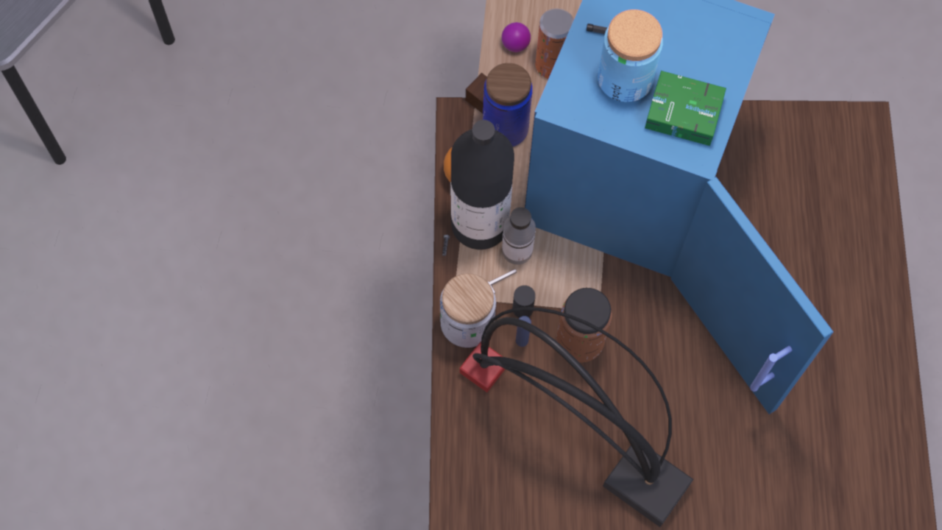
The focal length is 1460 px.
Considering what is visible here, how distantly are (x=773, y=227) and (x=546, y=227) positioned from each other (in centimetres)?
34.7

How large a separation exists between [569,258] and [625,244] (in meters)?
0.096

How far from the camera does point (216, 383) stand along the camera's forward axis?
3091 mm

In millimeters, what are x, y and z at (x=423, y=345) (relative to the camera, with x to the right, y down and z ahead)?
(-102, 173, 3126)

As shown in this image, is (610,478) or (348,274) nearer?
(610,478)

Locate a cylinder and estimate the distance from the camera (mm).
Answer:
[522, 333], 2096 mm

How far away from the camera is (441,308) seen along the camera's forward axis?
2072mm

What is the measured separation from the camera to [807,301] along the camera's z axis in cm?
180.9

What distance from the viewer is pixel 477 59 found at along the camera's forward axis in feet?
11.111

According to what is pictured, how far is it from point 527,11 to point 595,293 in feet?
1.841

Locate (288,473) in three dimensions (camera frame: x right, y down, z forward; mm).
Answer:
(-377, 432, 3020)

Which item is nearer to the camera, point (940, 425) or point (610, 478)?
point (610, 478)

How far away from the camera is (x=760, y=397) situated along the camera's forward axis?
6.912 ft

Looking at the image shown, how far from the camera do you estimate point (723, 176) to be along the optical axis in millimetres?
2257

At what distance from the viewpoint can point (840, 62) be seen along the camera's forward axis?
11.126 ft

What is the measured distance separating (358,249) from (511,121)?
108.4 centimetres

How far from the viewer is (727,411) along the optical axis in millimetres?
2117

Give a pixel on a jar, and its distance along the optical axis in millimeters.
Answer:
[466, 309], 2052 millimeters

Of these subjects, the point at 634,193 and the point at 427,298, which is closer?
the point at 634,193
